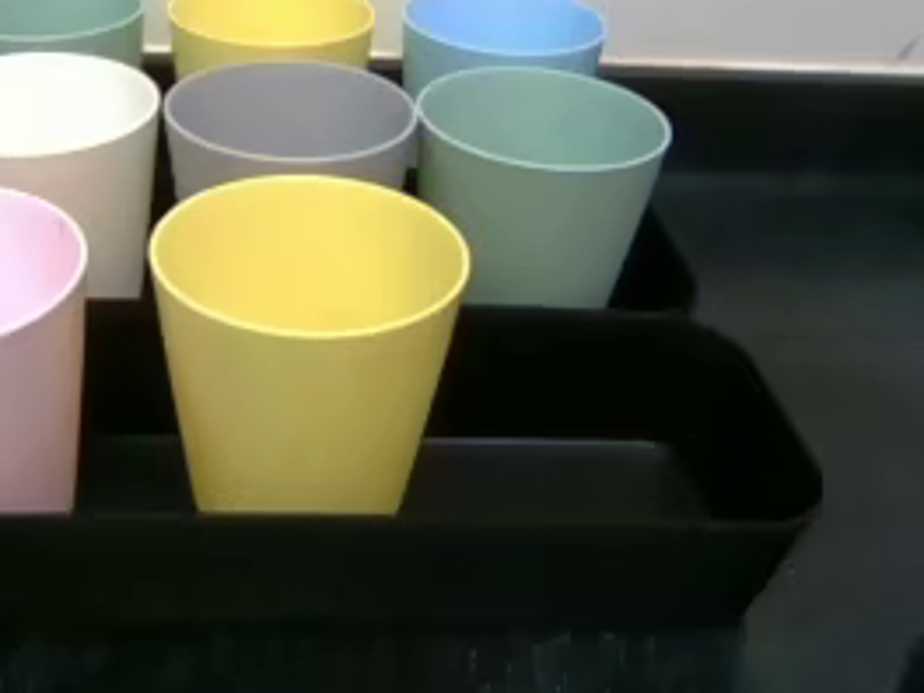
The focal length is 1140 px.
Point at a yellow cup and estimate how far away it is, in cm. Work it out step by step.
Pixel: (306, 264)
Opposite edges: (309, 176), (309, 509)
Size in pixels = 509 - 176 = 333 px
Actual size ~ 8.6 cm
Distance from the camera = focal length * actual size / size in pixels = 1140 * 8.6 / 333 = 29.4 cm
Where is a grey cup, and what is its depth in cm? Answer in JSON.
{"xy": [260, 117], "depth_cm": 37.9}
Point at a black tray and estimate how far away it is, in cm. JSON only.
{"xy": [617, 484], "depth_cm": 34.0}
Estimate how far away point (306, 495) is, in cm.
27.9
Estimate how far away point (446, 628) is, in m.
0.291
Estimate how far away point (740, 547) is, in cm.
27.6
